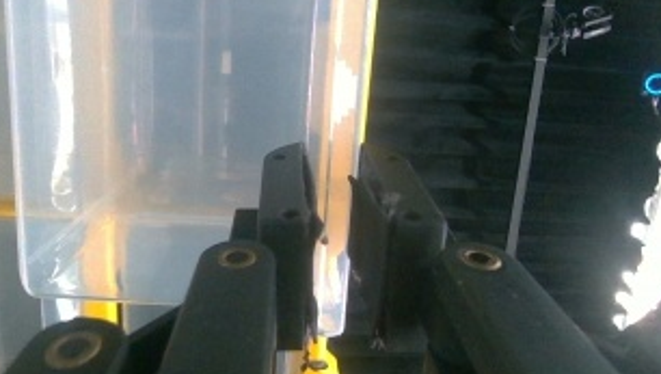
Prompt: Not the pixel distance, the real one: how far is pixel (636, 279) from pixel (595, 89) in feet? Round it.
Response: Straight line: 3 feet.

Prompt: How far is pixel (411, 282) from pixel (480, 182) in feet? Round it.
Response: Close to 7 feet.

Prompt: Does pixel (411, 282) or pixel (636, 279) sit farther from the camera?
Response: It's pixel (636, 279).

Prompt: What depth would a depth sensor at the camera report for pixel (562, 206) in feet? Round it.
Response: About 7 feet from the camera.

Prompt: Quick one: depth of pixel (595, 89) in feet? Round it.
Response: 7 feet from the camera.

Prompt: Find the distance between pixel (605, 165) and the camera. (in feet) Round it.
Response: Depth: 7 feet.

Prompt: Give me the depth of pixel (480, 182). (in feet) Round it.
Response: Estimated at 7 feet.

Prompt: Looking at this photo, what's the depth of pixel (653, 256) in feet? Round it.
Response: Roughly 8 feet from the viewpoint.

